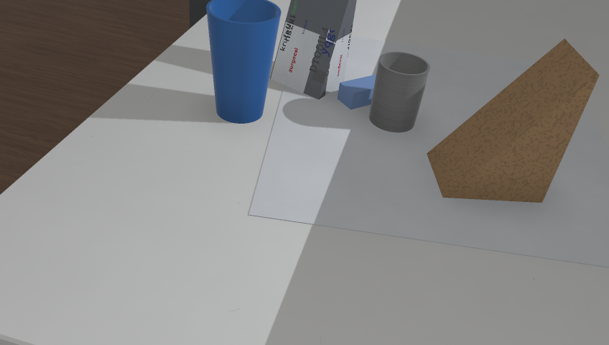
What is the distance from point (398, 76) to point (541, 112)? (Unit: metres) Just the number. 0.143
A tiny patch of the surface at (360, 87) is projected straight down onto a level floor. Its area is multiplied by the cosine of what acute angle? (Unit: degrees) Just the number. 1
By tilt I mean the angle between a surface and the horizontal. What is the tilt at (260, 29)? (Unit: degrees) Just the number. 85
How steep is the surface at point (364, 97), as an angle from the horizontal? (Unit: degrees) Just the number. 90
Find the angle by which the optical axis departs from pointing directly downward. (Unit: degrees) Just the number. 53
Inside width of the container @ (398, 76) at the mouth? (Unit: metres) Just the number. 0.048
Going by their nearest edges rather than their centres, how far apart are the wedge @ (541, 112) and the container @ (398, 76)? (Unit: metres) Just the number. 0.041
